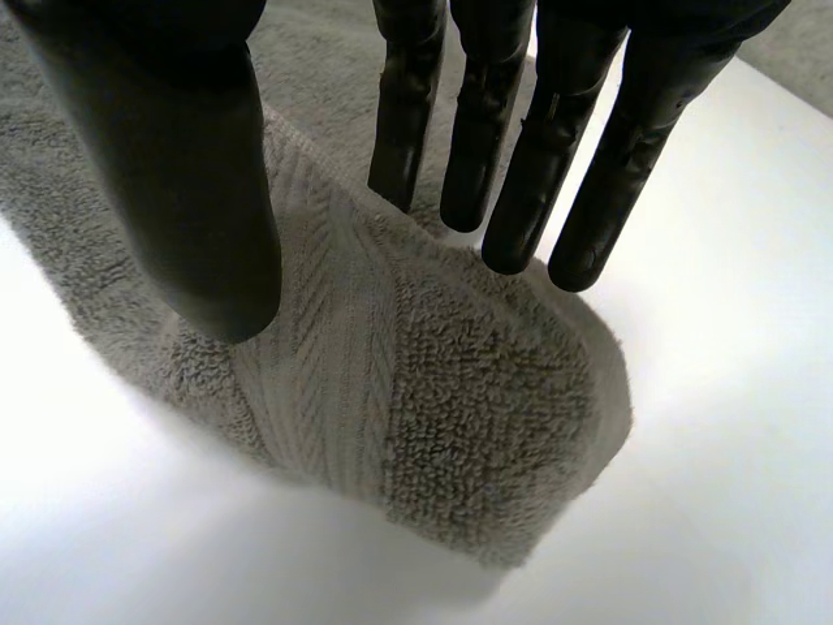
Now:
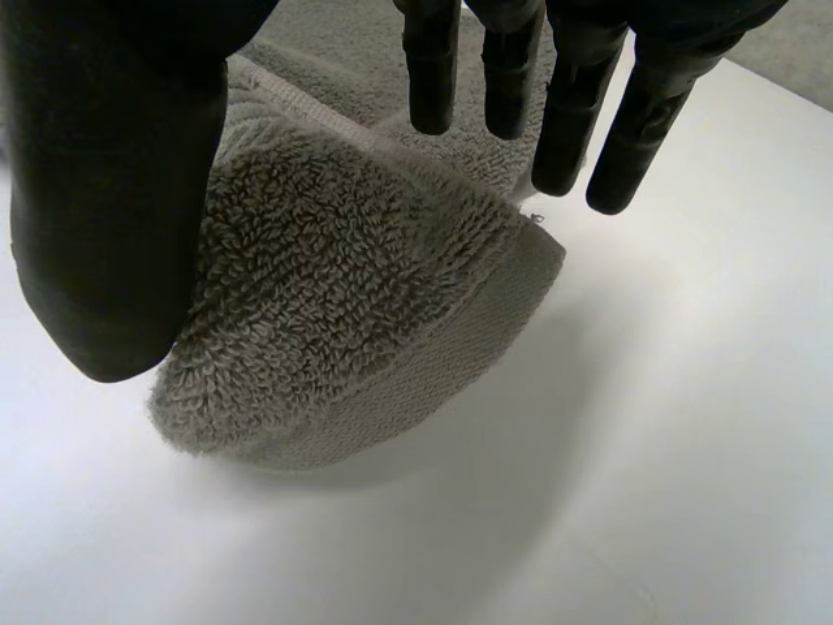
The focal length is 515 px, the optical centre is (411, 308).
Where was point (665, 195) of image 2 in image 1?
[760, 242]
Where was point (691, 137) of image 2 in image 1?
[783, 187]
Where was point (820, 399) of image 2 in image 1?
out of view
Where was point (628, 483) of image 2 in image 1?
[725, 483]
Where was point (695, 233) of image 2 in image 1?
[786, 280]
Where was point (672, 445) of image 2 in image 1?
[762, 459]
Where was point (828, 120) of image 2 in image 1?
out of view
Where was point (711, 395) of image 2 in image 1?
[796, 422]
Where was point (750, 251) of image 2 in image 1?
out of view
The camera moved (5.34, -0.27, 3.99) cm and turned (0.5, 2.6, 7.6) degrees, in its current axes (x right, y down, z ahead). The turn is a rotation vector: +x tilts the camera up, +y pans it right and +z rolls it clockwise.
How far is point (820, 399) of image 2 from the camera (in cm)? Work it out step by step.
Match in image 1: out of view, so can't triangulate
Depth ≈ 21.6 cm
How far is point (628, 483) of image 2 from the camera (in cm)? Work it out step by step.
Match in image 1: (725, 483)
Lens distortion: small
With the camera's turn undone = (725, 483) rotated by (-0.5, -2.6, -7.6) degrees = (715, 443)
Parallax in x = 715 − 628 = 87 px
Pixels from centre = 715 − 411 = 304 px
Depth = (focal length × move right − pixels from centre × move ahead) / parallax = (515 × 5.34 − 304 × 3.99) / 87 = (2750.1 − 1212.96) / 87 = 1537.14 / 87 = 17.7 cm
